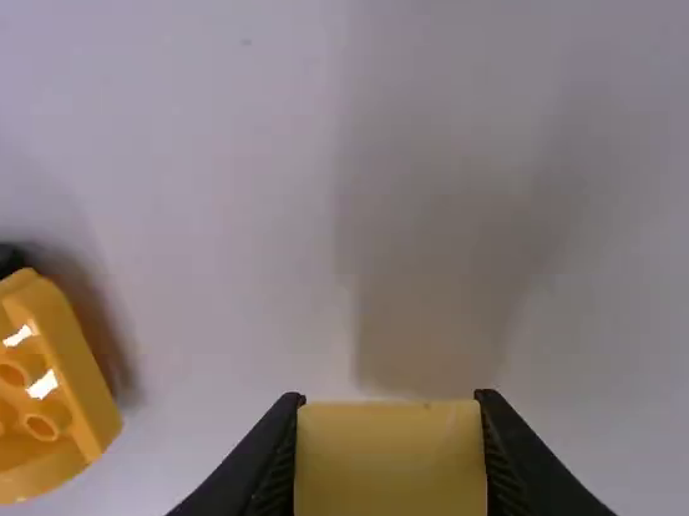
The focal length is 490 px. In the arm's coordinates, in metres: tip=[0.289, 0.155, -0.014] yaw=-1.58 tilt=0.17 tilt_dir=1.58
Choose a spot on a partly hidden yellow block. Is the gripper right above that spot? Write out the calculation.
Partly hidden yellow block: at (389, 471)
Where the gripper would land: (396, 419)
Error right in the picture ~ 0.002 m
Error up in the picture ~ 0.004 m
Picture right, in the arm's axes = (cos(yaw), sin(yaw)) = (cos(-1.58), sin(-1.58)) = (-0.009, -1.000)
Picture up, in the arm's axes = (-sin(yaw), cos(yaw)) = (1.000, -0.009)
Move = error right * picture right + error up * picture up = 0.002 * (-0.009, -1.000) + 0.004 * (1.000, -0.009) = (0.004, -0.002) m
New position = tip + move = (0.289, 0.155) + (0.004, -0.002) = (0.293, 0.153) m
Length of the move = sqrt(0.004**2 + (-0.002)**2) = 0.004 m
Lined up (within 0.02 m)? 0.004 < 0.02, so yes
